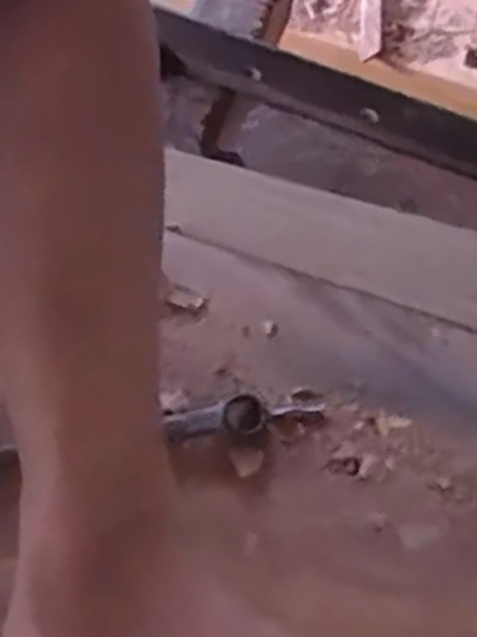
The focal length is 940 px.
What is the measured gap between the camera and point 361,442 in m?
0.456

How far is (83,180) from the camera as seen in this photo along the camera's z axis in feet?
1.102

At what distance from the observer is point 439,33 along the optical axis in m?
1.011

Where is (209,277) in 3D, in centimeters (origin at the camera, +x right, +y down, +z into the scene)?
(-1.5, -2.2, 48.5)

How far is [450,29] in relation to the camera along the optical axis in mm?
1016

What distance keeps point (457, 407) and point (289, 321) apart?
9.3 cm

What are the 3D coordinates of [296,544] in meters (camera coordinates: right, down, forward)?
(0.027, 0.104, 0.445)

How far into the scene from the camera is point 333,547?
44.4 cm

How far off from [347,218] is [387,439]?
133mm

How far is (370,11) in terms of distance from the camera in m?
1.001

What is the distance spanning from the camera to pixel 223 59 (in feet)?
1.822

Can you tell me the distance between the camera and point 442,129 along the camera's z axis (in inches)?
21.41

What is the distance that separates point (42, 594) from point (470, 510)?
0.738 ft

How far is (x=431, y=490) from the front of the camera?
451mm

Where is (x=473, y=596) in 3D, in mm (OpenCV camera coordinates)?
(106, 125, 435)

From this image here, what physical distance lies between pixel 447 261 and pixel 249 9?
0.704 ft

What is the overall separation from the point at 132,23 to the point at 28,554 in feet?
0.629
